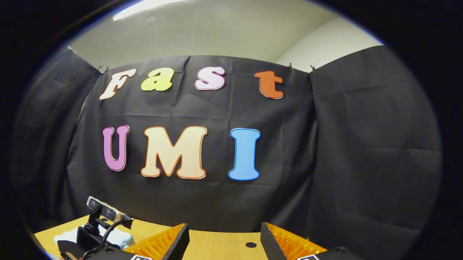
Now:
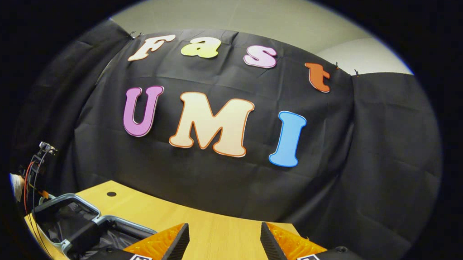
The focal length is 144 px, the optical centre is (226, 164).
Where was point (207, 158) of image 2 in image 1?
[175, 183]
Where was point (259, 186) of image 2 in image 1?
[226, 202]
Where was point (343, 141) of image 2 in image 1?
[308, 143]
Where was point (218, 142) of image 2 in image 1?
[180, 168]
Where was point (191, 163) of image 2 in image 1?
[163, 189]
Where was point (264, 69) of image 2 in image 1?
[214, 91]
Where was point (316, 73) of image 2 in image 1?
[267, 81]
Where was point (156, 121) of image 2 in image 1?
[128, 157]
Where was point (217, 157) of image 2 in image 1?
[182, 181]
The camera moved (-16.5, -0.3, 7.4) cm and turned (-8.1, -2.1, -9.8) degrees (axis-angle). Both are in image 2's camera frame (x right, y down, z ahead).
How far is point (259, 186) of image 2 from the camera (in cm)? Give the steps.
Match in image 1: (226, 202)
Lens distortion: too large to triangulate
Depth by eye ≈ 69.1 cm
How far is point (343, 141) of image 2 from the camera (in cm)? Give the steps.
Match in image 1: (308, 143)
Lens distortion: too large to triangulate
Depth by eye ≈ 64.9 cm
